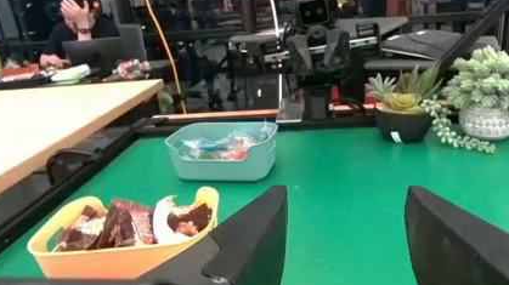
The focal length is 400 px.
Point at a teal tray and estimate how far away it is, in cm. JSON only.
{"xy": [248, 170], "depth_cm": 54.4}
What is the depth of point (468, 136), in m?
0.63
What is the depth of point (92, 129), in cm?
86.8
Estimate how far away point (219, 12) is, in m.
3.37
